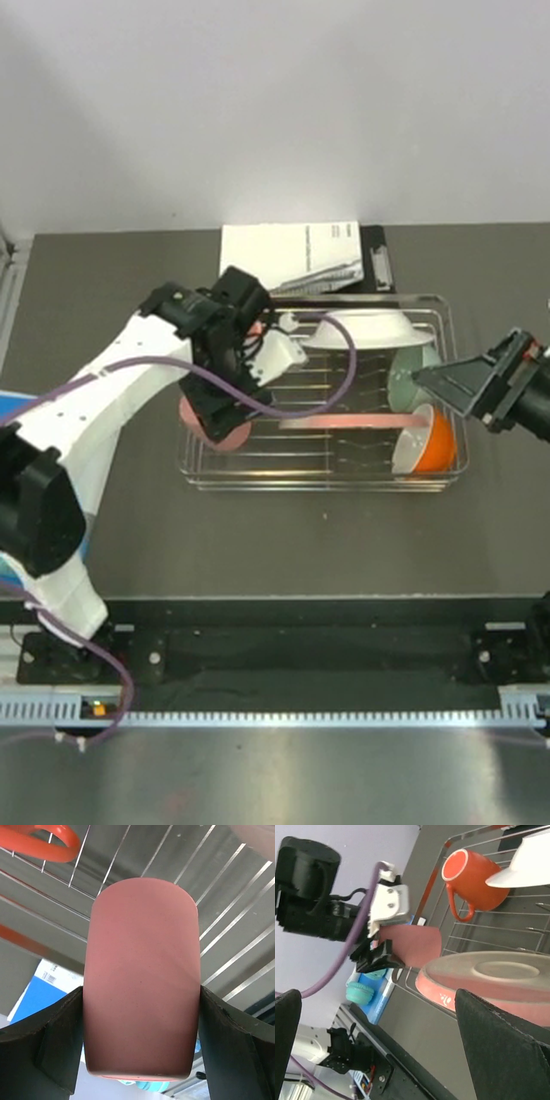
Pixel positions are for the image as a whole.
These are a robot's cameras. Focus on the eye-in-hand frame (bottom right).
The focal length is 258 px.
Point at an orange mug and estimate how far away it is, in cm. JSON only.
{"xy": [473, 878], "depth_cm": 41.7}
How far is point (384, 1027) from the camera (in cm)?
67.2
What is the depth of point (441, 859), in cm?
52.3
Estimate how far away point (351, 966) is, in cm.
93.4
